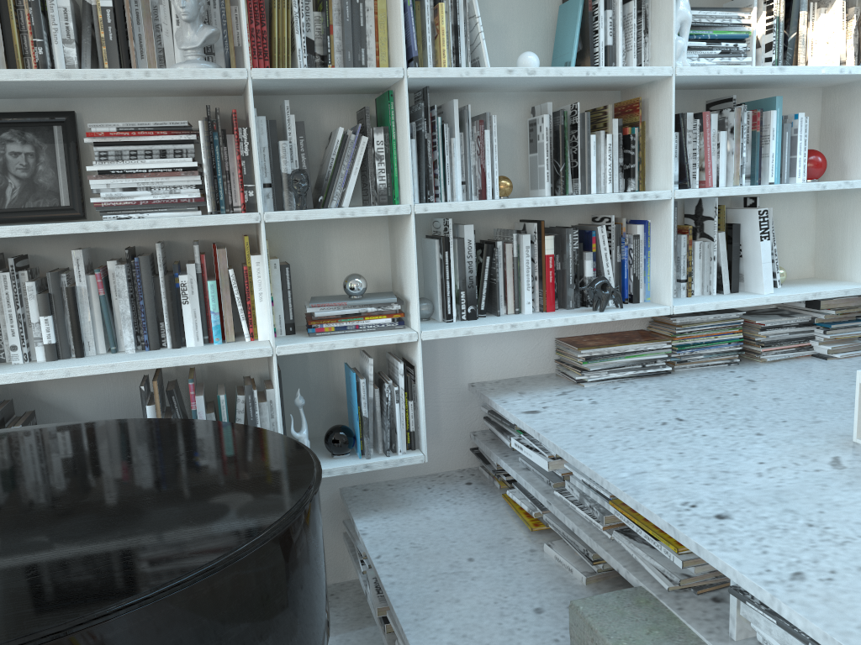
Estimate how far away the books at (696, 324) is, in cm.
266.4
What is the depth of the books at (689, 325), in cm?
266.9
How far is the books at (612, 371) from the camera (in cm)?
260.0
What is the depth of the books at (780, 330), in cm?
276.8
